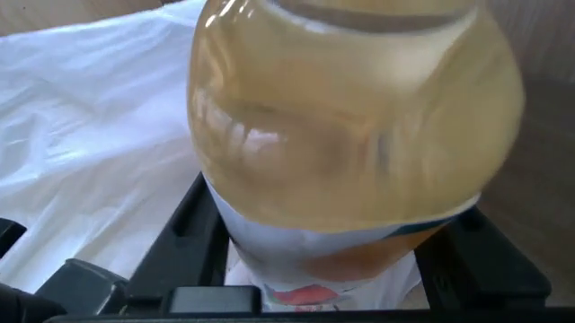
point (85,170) camera depth ... 21.4 centimetres.
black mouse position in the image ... No black mouse in this image.
depth at point (158,170) ... 23.0 centimetres.
can see the bag ... YES.
